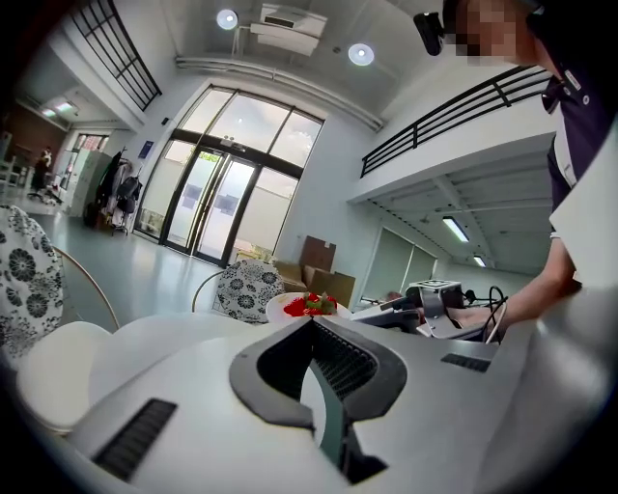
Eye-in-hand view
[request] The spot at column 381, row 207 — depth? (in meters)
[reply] 3.448 meters
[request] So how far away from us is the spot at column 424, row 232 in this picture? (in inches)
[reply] 148.8 inches
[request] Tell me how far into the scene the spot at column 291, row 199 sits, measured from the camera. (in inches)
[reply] 124.0 inches
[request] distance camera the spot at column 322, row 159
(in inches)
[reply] 117.9 inches
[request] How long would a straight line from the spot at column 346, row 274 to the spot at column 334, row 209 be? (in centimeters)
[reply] 148.9 centimeters
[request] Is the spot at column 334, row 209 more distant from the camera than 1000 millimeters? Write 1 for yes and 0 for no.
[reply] 1
